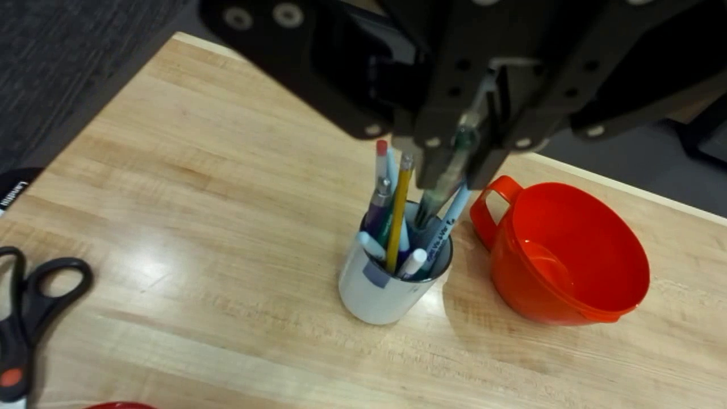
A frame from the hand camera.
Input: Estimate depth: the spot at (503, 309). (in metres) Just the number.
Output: 0.405
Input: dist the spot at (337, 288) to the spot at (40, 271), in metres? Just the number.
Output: 0.229
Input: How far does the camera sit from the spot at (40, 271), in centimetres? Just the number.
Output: 31.2
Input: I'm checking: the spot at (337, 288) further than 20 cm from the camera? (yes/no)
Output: yes
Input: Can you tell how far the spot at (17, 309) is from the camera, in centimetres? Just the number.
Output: 28.8
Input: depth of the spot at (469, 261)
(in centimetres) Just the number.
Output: 42.8
